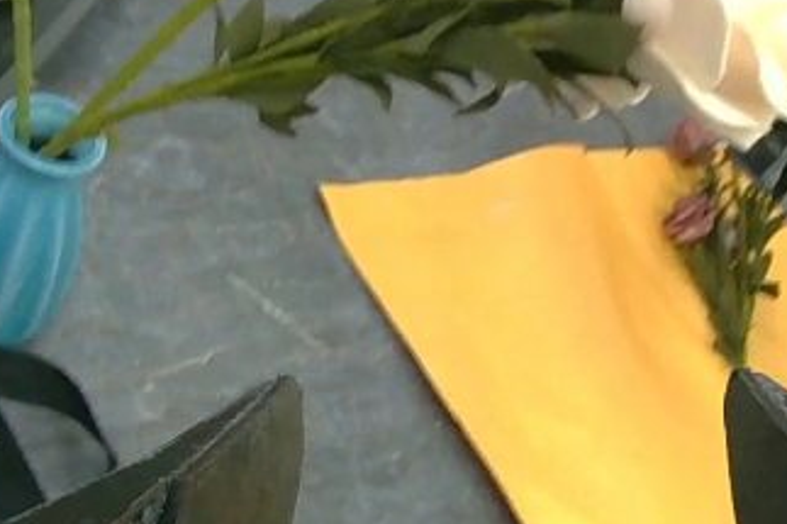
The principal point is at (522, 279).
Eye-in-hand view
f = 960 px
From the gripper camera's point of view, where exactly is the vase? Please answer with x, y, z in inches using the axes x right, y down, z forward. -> (-8.0, -0.5, 14.6)
